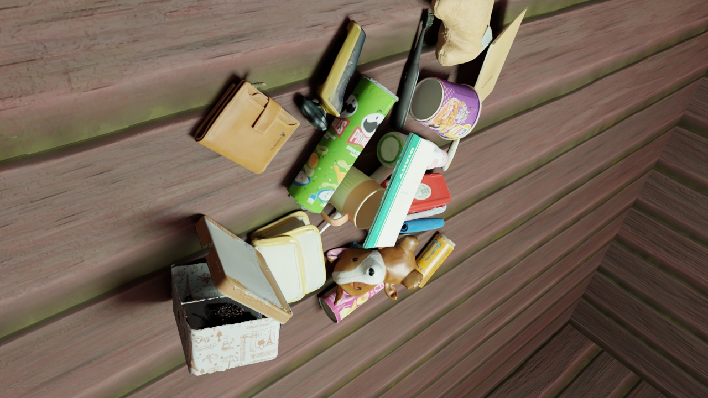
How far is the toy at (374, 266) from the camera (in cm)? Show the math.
Opposite edges: (326, 257), (418, 243)
Physical size ≈ 19.6 cm
Apparent size = √((418 − 326)² + (257 − 243)²) = 93 px
Focal length ≈ 510 px
Distance from the camera = focal length × physical size ÷ apparent size = 510 × 19.6 ÷ 93 = 107.5 cm
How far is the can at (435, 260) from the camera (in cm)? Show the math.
Opposite edges: (454, 243), (418, 287)
Physical size ≈ 14.9 cm
Apparent size = √((454 − 418)² + (287 − 243)²) = 57 px
Distance from the camera = focal length × physical size ÷ apparent size = 510 × 14.9 ÷ 57 = 133.3 cm
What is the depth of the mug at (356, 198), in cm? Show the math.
Opposite edges: (360, 171), (322, 230)
Physical size ≈ 12.6 cm
Apparent size = √((360 − 322)² + (230 − 171)²) = 70 px
Distance from the camera = focal length × physical size ÷ apparent size = 510 × 12.6 ÷ 70 = 91.8 cm
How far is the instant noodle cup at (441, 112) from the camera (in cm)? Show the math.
Opposite edges: (411, 100), (479, 117)
Physical size ≈ 13.0 cm
Apparent size = √((479 − 411)² + (117 − 100)²) = 70 px
Distance from the camera = focal length × physical size ÷ apparent size = 510 × 13.0 ÷ 70 = 94.7 cm
